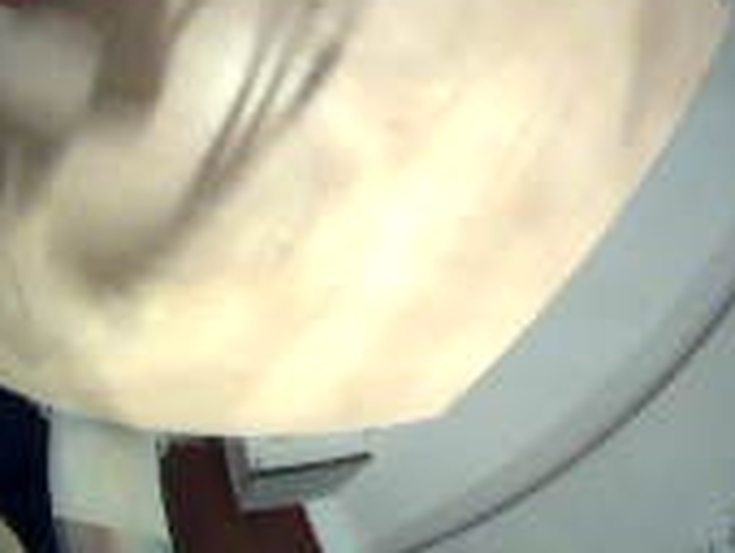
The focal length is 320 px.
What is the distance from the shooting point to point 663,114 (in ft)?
0.572

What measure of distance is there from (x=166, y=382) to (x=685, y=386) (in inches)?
31.21

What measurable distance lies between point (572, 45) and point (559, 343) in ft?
2.363

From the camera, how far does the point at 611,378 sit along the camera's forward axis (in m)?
0.583

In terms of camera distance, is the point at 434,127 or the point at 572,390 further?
the point at 572,390

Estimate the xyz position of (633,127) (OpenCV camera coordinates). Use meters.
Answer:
(0.196, -0.101, 0.171)

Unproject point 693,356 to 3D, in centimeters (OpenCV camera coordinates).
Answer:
(61.2, 20.8, 44.5)

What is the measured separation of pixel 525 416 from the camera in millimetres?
740

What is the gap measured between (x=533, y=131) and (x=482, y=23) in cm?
7.0

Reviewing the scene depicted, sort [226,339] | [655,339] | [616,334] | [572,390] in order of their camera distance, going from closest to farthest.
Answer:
[226,339]
[655,339]
[616,334]
[572,390]

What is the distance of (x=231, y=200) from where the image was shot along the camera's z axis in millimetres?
122

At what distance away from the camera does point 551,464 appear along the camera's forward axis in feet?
2.211

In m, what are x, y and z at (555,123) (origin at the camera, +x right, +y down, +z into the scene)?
(0.103, -0.081, 0.144)

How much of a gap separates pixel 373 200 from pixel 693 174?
2.422 ft

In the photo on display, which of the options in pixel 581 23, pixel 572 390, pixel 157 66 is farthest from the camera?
pixel 572 390

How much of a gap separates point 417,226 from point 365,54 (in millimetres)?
89

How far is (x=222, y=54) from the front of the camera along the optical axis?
84 mm

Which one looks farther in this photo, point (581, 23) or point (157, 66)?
point (581, 23)

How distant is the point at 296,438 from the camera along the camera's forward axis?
997mm

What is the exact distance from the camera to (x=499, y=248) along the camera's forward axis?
20.2 centimetres

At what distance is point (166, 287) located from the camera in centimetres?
14.0

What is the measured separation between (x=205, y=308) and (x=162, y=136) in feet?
0.280

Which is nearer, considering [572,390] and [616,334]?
[616,334]
